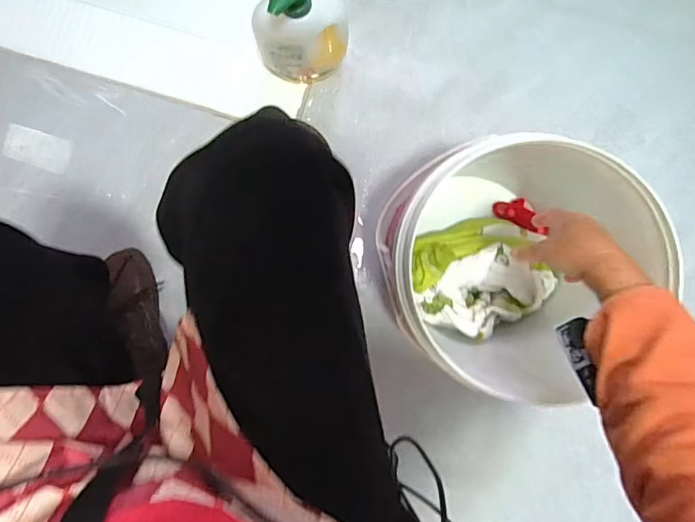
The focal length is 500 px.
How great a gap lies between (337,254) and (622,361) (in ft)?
0.701

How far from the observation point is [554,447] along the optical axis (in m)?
0.823

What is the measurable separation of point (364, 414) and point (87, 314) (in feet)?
1.071

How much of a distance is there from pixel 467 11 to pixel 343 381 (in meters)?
0.659

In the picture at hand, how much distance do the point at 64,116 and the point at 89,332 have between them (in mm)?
418

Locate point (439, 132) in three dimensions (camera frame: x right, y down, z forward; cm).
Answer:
(13.9, -20.5, 77.2)

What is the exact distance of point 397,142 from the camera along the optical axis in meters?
0.768

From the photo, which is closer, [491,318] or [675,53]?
[491,318]

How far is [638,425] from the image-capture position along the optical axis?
35.5cm

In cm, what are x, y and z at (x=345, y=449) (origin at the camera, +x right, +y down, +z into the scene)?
(-0.4, 12.1, 35.0)

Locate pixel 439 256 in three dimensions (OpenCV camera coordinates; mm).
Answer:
(118, -12, 687)

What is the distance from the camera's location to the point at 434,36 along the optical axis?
30.08 inches

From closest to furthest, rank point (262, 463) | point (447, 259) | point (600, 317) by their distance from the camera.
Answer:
point (262, 463)
point (600, 317)
point (447, 259)

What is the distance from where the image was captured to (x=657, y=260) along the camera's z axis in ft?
1.809

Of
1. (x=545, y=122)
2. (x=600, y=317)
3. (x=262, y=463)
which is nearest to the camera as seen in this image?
(x=262, y=463)

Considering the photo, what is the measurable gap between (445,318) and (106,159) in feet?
1.872

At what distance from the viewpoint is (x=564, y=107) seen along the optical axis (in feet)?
2.556

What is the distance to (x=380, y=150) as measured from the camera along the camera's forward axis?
764 millimetres

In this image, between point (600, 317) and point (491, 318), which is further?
point (491, 318)

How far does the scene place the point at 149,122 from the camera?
0.734m

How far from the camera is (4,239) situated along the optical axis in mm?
388

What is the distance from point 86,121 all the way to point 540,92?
28.28 inches

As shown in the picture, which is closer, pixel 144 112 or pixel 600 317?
pixel 600 317
